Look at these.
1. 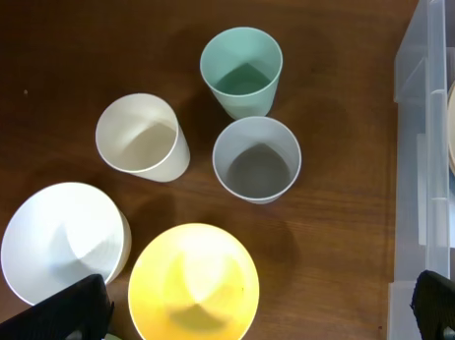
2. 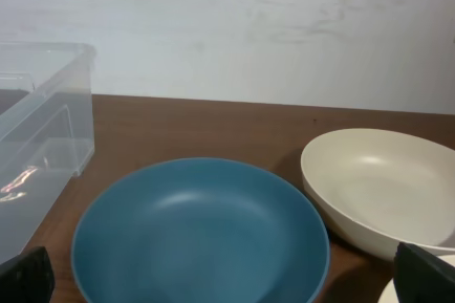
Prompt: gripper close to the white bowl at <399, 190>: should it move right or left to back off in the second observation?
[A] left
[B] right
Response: [A] left

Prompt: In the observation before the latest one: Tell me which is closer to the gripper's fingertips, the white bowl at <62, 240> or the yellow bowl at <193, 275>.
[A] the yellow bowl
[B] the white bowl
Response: [A] the yellow bowl

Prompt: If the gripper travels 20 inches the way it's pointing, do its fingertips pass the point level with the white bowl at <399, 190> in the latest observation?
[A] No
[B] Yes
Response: [B] Yes

